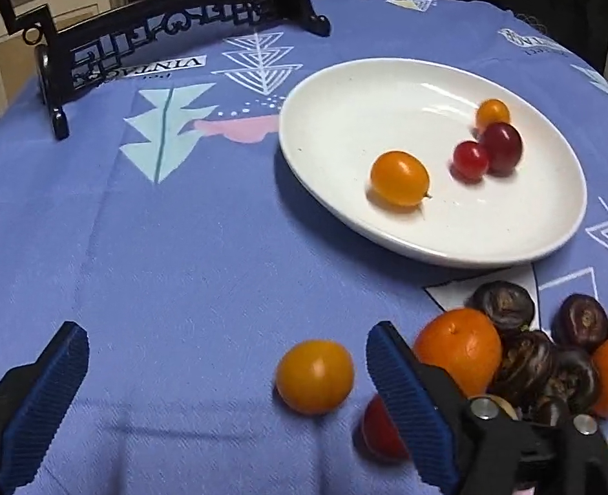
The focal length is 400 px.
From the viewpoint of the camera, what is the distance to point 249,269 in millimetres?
244

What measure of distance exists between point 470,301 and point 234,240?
0.156m

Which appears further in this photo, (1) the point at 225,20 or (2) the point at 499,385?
(1) the point at 225,20

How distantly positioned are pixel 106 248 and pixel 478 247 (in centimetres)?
25.4

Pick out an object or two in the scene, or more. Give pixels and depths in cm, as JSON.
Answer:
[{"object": "white oval plate", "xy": [336, 108], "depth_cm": 33.7}, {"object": "red fruit", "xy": [381, 428], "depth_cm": 15.4}, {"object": "small orange fruit", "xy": [314, 376], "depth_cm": 16.9}]

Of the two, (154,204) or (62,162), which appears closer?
(154,204)

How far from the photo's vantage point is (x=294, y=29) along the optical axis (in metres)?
0.518

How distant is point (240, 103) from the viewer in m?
0.371

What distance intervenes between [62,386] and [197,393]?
11.5 centimetres

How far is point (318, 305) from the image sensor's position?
0.749 ft

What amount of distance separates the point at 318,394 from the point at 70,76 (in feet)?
1.440

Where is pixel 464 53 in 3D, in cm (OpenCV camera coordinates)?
(22.6, -24.8, 45.6)

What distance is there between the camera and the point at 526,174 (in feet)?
0.971

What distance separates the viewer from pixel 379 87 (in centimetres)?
36.0

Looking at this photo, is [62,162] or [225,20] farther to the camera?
[225,20]

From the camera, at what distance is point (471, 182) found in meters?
0.289

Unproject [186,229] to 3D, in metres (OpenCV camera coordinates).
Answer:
(-0.081, -0.012, 0.265)

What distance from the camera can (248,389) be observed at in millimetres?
194
